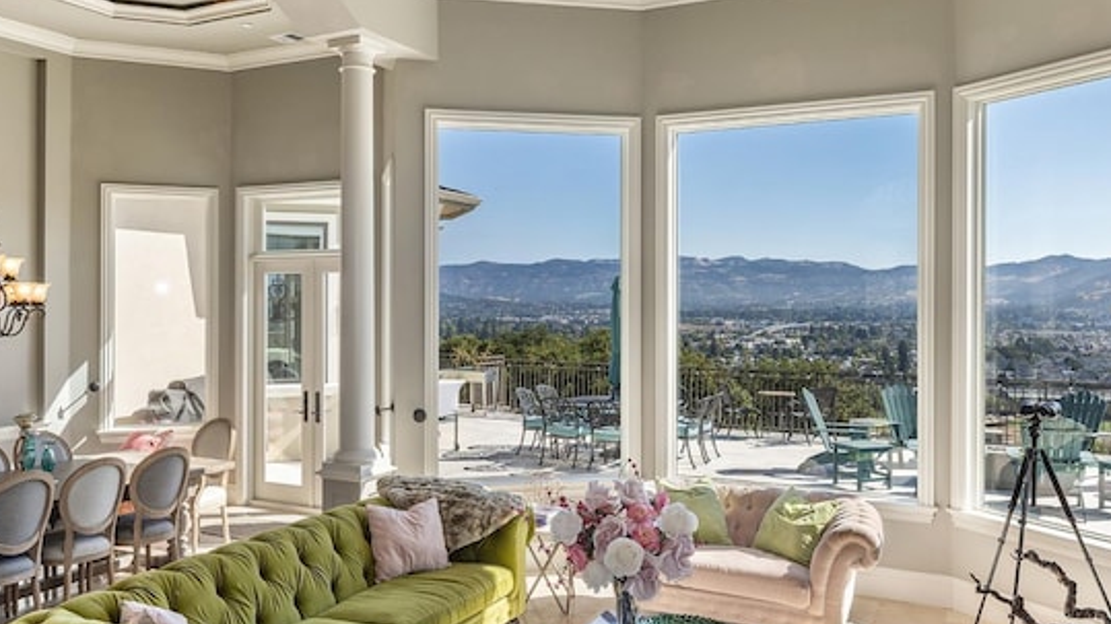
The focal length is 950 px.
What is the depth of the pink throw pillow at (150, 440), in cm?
645.7
